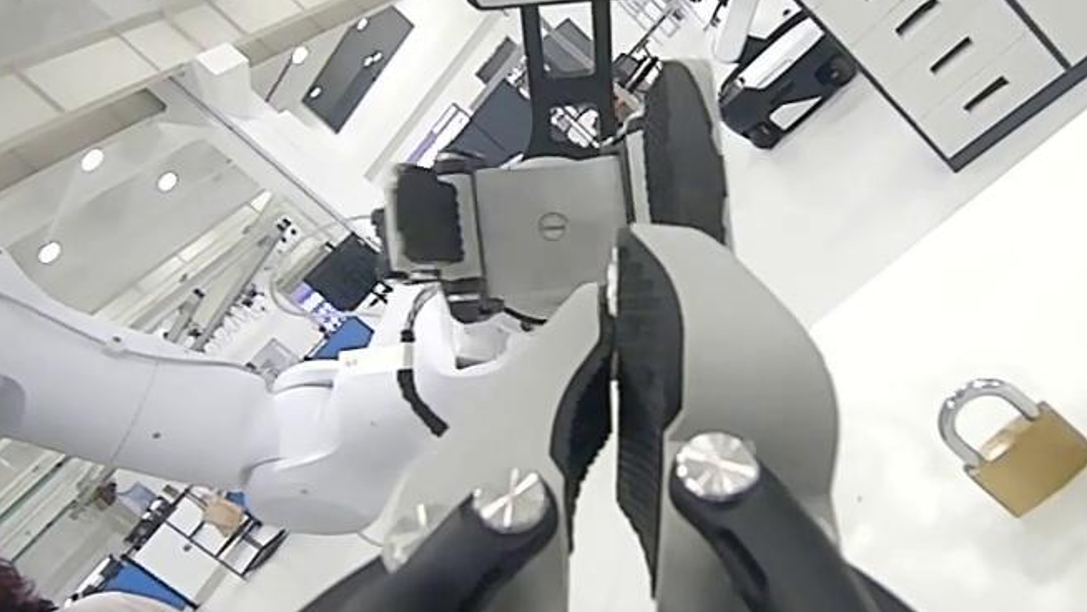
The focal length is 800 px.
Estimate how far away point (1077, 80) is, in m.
1.90
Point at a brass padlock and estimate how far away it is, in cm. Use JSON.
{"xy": [1039, 451], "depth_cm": 32.3}
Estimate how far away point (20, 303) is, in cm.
48.4
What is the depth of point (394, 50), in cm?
568.8
